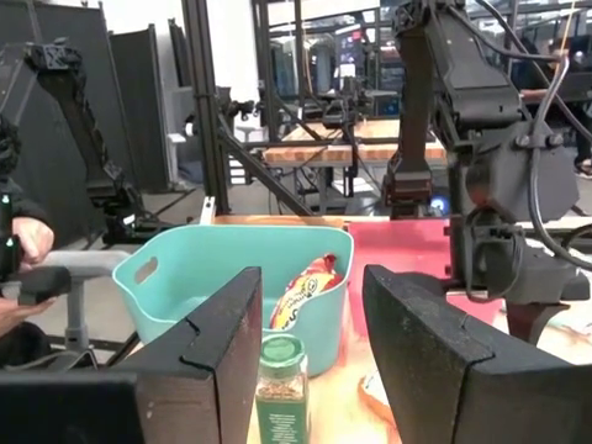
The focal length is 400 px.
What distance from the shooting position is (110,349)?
0.509 m

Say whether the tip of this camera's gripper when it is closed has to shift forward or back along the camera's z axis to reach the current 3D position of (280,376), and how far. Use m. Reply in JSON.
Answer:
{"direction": "forward", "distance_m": 0.212}

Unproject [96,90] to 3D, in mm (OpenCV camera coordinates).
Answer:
(-1580, -1042, 3113)

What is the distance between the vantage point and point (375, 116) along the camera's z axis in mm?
2401

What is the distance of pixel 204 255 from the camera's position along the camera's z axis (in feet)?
1.960

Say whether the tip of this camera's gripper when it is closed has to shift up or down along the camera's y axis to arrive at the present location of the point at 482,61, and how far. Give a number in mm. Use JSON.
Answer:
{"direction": "up", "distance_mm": 183}

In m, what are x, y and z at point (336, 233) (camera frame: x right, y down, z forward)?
(0.053, 0.016, 0.546)

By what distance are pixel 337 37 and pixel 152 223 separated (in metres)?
3.092

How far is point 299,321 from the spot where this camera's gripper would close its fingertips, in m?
0.296

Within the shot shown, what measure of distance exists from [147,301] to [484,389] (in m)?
0.513

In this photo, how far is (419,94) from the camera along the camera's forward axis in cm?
61.1

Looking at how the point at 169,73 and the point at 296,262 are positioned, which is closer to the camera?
the point at 296,262

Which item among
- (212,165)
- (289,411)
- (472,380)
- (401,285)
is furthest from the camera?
(212,165)

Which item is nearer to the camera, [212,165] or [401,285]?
[401,285]

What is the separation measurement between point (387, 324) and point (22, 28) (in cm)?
315.4

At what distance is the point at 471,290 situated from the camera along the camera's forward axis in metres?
0.380

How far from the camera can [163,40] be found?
3.513 m

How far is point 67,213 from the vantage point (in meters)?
2.822

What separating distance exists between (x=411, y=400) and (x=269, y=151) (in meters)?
1.843

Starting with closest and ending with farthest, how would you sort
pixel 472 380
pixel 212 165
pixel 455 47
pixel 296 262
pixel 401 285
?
pixel 472 380, pixel 401 285, pixel 455 47, pixel 296 262, pixel 212 165

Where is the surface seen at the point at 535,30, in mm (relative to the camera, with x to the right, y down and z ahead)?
(2330, -1866, 3945)

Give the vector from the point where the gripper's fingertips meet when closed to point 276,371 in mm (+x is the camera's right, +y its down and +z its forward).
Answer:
(-22, 101, 210)

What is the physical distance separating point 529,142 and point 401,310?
27.4cm

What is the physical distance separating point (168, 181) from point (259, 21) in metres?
1.654

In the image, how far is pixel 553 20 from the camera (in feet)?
12.806

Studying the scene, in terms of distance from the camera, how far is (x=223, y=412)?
0.066 meters

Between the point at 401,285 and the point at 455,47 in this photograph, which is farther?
the point at 455,47
